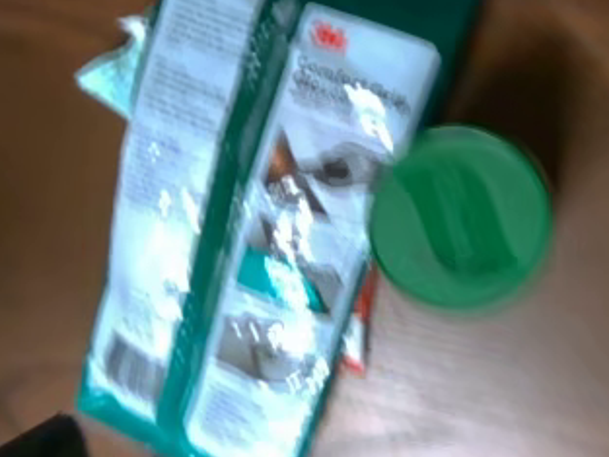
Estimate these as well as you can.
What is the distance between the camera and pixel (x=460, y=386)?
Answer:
about 0.306 m
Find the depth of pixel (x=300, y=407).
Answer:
about 0.320 m
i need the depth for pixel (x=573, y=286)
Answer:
about 0.278 m
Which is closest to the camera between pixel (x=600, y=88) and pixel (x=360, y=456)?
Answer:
pixel (x=600, y=88)
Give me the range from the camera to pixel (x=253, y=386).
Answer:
about 0.322 m
